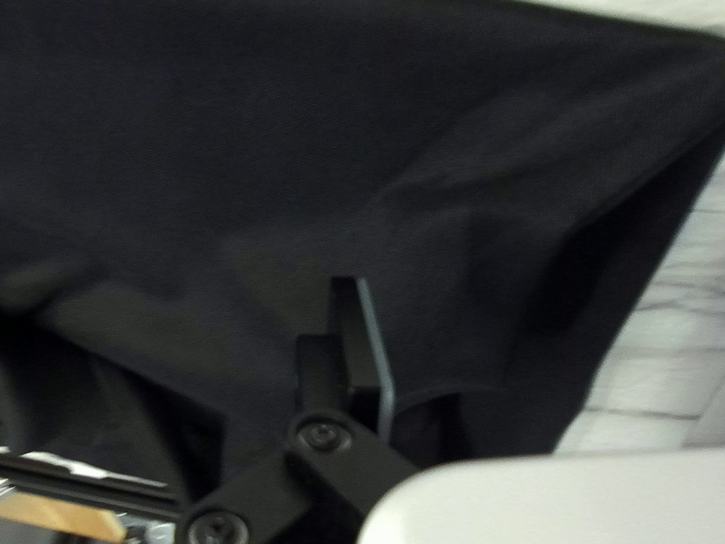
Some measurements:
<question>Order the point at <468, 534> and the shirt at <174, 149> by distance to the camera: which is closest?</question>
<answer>The point at <468, 534></answer>
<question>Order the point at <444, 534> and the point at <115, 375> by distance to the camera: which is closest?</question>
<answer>The point at <444, 534></answer>
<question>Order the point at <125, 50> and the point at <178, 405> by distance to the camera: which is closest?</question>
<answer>The point at <125, 50></answer>
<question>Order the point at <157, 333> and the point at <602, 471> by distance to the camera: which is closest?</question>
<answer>The point at <602, 471></answer>
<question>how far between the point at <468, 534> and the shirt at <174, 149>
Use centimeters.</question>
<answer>17.2 centimetres</answer>
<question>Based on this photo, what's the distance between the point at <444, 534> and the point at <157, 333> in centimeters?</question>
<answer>22.2 centimetres</answer>
